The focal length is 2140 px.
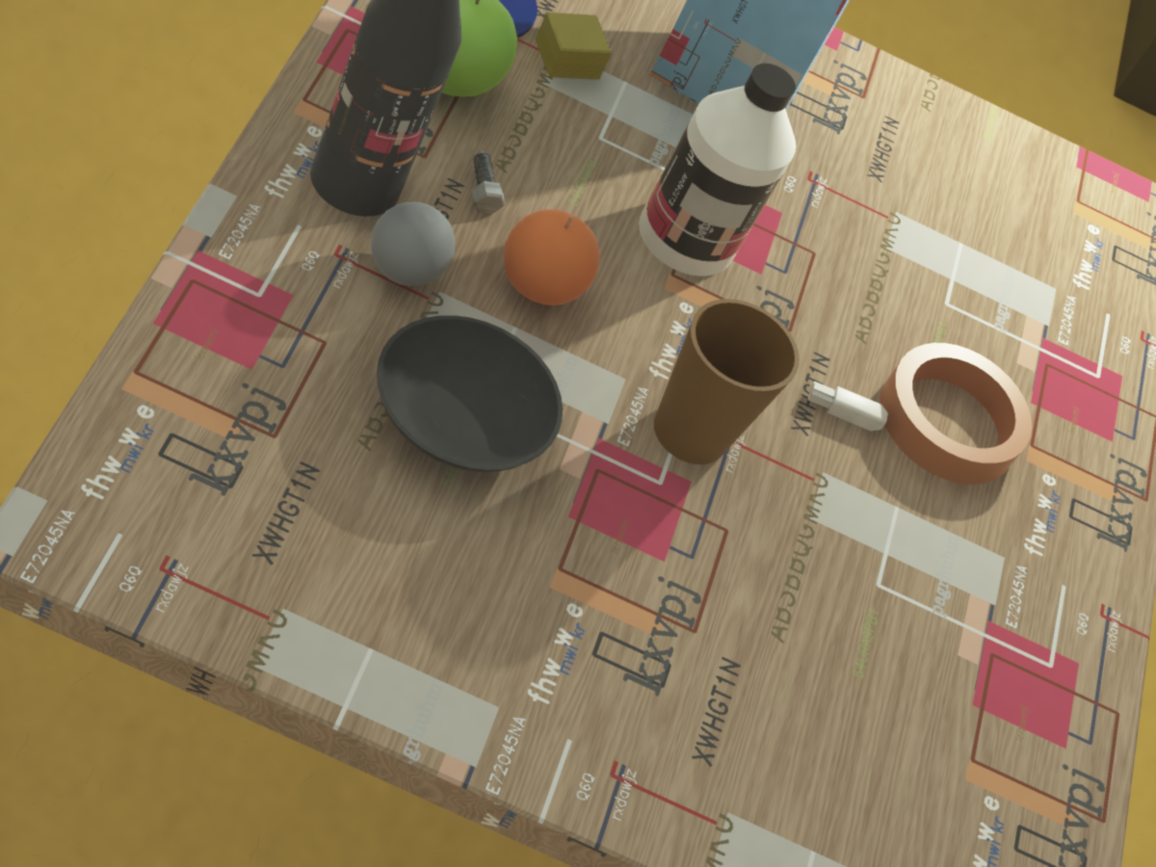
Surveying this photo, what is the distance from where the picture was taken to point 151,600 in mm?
1144

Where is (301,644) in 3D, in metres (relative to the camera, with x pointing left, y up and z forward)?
(0.150, -0.114, 1.159)

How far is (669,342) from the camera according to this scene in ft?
4.571

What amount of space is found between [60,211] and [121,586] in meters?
1.127

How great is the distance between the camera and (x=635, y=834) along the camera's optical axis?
115.8 cm

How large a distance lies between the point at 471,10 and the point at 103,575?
486 mm

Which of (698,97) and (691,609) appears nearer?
(691,609)

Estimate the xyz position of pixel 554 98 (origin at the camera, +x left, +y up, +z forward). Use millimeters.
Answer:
(17, 235, 1500)

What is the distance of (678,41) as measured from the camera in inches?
59.90

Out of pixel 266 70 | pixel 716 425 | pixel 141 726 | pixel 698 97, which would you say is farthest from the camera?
pixel 266 70

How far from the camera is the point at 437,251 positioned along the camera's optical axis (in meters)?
1.313

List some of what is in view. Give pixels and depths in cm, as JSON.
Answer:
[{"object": "plug", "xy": [849, 407], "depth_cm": 139.3}, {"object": "cup", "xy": [714, 400], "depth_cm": 127.8}]

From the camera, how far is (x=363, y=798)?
6.229 ft

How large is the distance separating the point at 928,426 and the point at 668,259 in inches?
8.08

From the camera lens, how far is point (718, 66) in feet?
4.993

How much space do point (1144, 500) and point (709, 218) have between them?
35.7 centimetres

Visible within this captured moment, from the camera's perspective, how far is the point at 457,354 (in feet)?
4.302

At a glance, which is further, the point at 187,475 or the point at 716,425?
the point at 716,425
